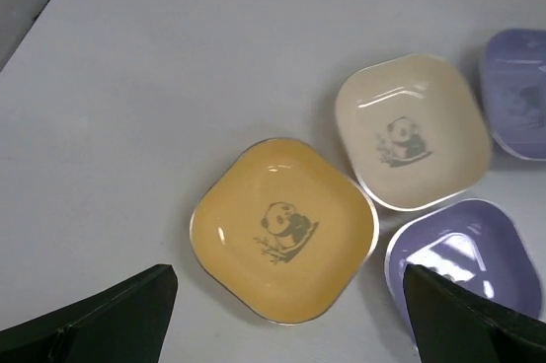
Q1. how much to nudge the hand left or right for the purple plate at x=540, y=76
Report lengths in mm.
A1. Approximately 270 mm to the right.

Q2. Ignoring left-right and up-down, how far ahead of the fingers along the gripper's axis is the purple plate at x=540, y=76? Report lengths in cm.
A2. 31.6 cm more.

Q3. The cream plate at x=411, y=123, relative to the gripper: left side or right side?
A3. Hmm, right.

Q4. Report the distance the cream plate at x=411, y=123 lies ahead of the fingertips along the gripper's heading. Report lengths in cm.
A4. 24.8 cm in the pointing direction.

